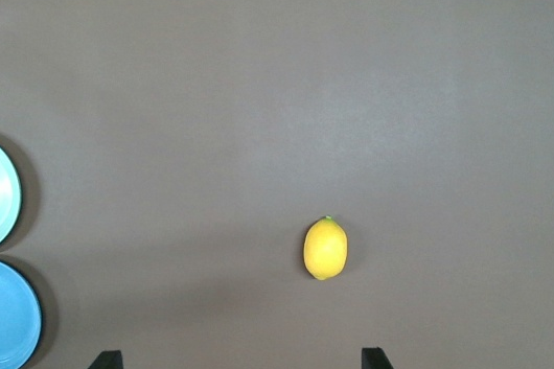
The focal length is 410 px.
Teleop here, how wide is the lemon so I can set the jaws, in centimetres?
Looks like 5.9 cm.
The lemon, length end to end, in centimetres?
8.8 cm, roughly.
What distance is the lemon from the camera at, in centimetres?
Its depth is about 56.5 cm.
